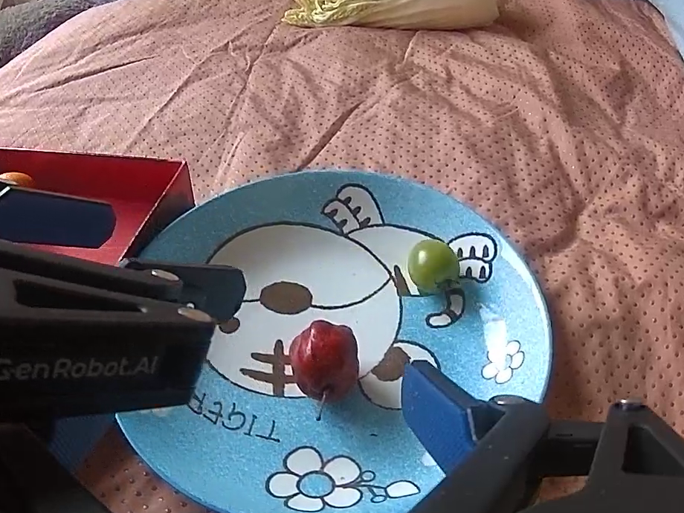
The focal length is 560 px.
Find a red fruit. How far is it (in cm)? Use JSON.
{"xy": [326, 357], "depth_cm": 22.5}
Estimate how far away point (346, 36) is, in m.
0.477
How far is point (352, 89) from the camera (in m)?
0.415
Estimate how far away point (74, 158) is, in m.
0.356
